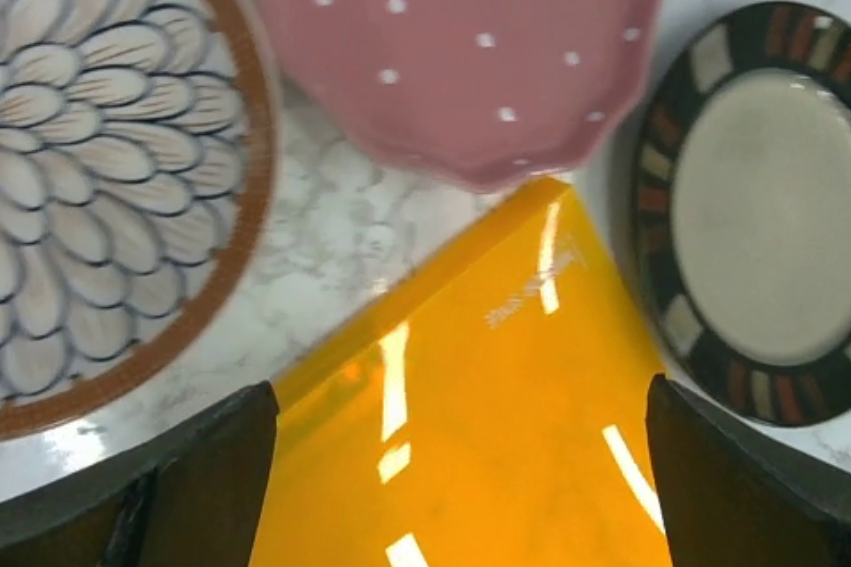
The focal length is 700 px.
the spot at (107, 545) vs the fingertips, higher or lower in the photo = lower
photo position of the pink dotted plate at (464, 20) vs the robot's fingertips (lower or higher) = higher
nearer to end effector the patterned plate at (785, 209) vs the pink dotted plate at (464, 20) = the pink dotted plate
